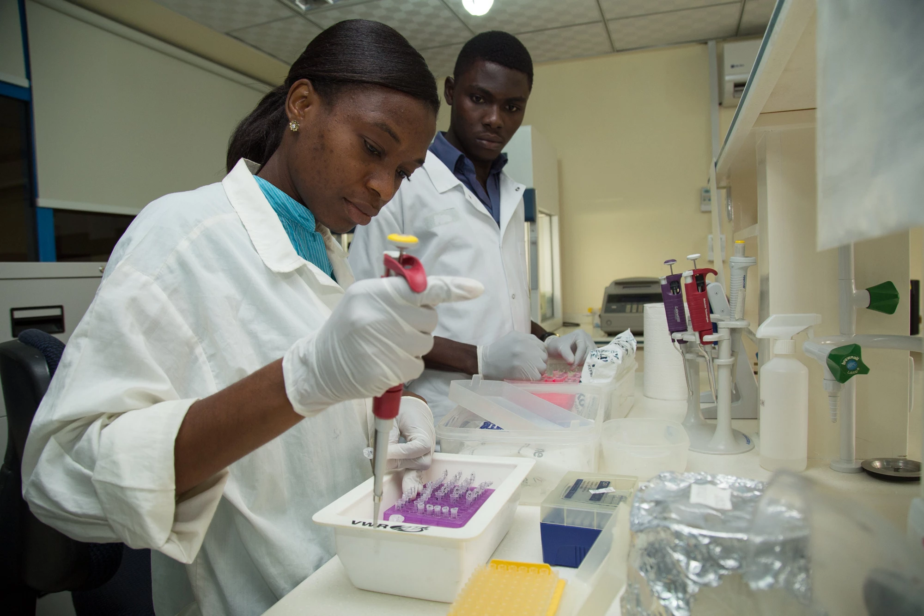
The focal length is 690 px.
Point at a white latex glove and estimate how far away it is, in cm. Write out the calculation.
Location: (369, 341)
Edge pixels: (288, 396), (469, 278)
Size in pixels = sqrt((469 - 288)^2 + (396 - 278)^2) = 216 px
Real size ≈ 19.5 cm
Distance from the camera = focal length * real size / size in pixels = 690 * 19.5 / 216 = 62.3 cm
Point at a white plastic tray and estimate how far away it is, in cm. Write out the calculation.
Location: (420, 544)
Edge pixels: (341, 560), (518, 498)
Size in pixels = sqrt((518 - 341)^2 + (560 - 498)^2) = 188 px
Real size ≈ 18.2 cm
Distance from the camera = focal length * real size / size in pixels = 690 * 18.2 / 188 = 66.8 cm
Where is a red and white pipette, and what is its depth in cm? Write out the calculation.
Location: (392, 394)
Edge pixels: (372, 524), (408, 236)
Size in pixels = sqrt((408 - 372)^2 + (524 - 236)^2) = 290 px
Real size ≈ 26.4 cm
Distance from the camera = focal length * real size / size in pixels = 690 * 26.4 / 290 = 62.8 cm
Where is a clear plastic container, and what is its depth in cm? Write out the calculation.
Location: (532, 441)
Edge pixels: (452, 410), (595, 458)
Size in pixels = sqrt((595 - 452)^2 + (458 - 410)^2) = 151 px
Real size ≈ 20.6 cm
Distance from the camera = focal length * real size / size in pixels = 690 * 20.6 / 151 = 94.1 cm
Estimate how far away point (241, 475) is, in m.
0.779
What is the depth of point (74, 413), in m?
0.643
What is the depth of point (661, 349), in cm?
145.3
